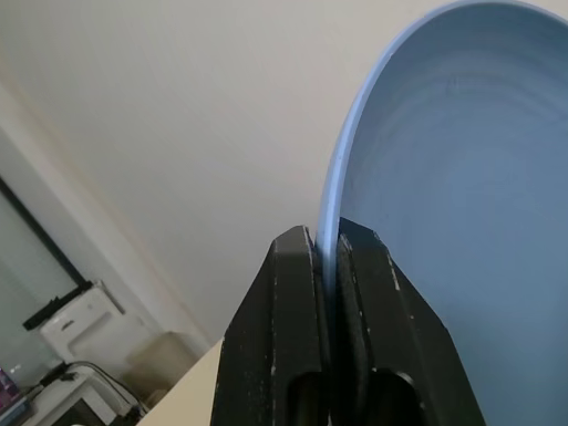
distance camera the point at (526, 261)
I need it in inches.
6.2 in
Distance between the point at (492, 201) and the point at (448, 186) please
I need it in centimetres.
2.2 cm
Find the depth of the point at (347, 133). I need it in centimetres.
9.1 cm
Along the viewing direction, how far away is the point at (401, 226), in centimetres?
13.1 cm
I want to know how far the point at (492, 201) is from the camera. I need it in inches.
6.1 in
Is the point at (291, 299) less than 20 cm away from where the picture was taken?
yes
